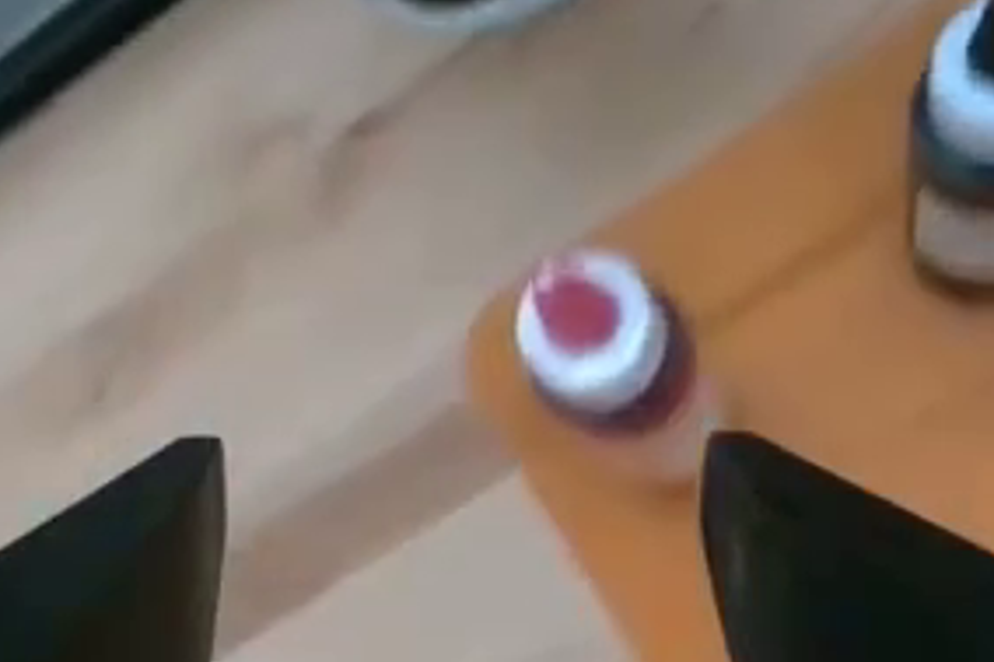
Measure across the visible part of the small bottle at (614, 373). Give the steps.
True size ≈ 3.1 cm
Edge pixels: (568, 420), (675, 313)
Size in pixels = √((675 − 568)² + (420 − 313)²) = 151 px
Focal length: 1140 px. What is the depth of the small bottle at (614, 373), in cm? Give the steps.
Distance = focal length × true size / size in pixels = 1140 × 3.1 / 151 = 23.4 cm
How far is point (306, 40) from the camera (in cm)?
40.1
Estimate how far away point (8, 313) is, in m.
0.426
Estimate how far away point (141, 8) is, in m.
0.434
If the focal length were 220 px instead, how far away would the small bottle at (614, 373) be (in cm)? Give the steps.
Distance = focal length × true size / size in pixels = 220 × 3.1 / 151 = 4.5 cm
